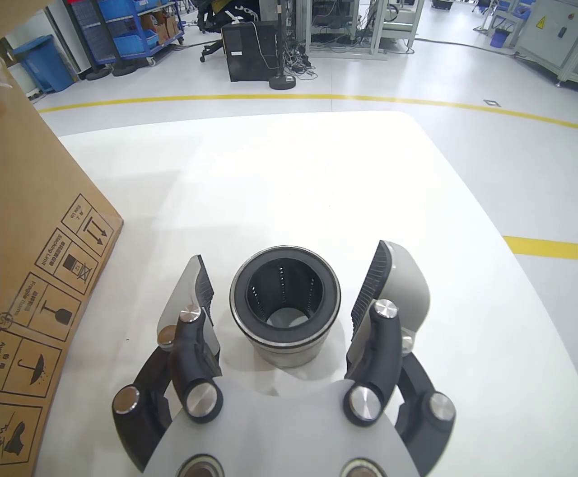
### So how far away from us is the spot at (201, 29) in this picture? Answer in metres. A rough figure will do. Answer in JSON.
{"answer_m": 2.46}

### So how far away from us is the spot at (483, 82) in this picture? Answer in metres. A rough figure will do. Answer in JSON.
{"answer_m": 1.92}

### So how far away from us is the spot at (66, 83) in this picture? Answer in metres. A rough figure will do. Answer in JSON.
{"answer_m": 2.51}

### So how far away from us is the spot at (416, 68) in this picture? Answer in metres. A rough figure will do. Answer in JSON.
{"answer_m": 2.16}

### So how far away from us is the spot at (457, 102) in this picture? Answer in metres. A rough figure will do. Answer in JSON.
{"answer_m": 1.68}

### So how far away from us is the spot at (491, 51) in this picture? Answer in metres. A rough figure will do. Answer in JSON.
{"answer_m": 2.56}

